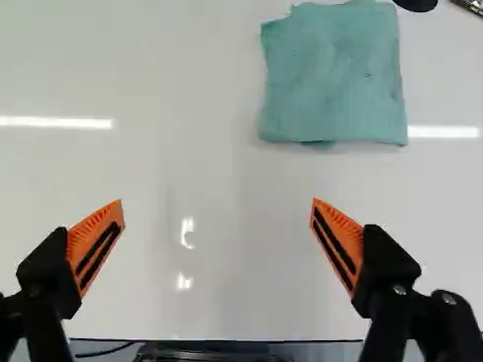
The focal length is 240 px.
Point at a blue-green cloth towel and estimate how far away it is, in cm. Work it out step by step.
Position in the image: (334, 82)
Edges: (267, 67), (399, 71)
Size in the image = √((399 - 267)² + (71 - 67)²) = 132 px
Physical size ≈ 18.4 cm
Depth = focal length · physical size / size in the image = 240 · 18.4 / 132 = 33.5 cm
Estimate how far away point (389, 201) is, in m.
0.294
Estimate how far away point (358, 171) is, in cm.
30.6
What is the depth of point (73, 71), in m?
0.356
